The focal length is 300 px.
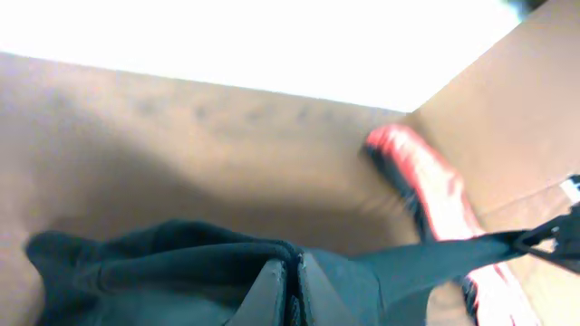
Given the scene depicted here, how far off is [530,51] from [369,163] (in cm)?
51.1

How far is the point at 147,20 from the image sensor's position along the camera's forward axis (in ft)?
1.476

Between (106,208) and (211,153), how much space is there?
0.173 meters

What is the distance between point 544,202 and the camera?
0.735 meters

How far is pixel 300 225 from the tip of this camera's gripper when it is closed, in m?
0.420

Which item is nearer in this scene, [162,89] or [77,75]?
[77,75]

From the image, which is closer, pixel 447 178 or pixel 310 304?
pixel 310 304

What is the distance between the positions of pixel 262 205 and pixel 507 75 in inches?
29.99

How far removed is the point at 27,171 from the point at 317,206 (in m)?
0.421

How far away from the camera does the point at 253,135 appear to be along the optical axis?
1.821 ft

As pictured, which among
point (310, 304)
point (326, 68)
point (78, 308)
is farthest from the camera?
point (326, 68)

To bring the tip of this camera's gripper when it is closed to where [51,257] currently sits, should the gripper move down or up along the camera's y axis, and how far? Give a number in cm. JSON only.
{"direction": "down", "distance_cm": 6.6}

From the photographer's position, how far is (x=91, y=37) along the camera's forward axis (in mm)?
443

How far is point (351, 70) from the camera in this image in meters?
0.733

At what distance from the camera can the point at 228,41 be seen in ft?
1.754

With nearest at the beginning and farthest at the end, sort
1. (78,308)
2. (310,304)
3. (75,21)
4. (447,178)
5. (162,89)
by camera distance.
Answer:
(310,304), (78,308), (75,21), (162,89), (447,178)

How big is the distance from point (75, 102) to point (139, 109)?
0.264ft

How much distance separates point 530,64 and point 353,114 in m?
0.464

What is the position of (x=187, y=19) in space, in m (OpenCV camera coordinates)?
(-0.169, -0.233, 0.471)

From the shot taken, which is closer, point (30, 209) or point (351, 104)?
point (30, 209)

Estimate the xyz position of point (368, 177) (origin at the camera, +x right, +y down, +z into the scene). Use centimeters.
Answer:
(17.6, 3.1, 68.1)

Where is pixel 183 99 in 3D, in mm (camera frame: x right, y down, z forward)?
(-189, -113, 510)

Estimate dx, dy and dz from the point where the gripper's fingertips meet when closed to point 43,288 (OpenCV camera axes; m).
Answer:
(-0.252, 0.093, 0.202)

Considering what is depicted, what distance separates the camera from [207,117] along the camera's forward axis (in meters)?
0.518

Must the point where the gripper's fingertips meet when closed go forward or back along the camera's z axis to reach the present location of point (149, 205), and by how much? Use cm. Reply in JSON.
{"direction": "forward", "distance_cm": 29.8}

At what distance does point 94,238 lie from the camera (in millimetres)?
341

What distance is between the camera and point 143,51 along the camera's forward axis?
0.493 meters
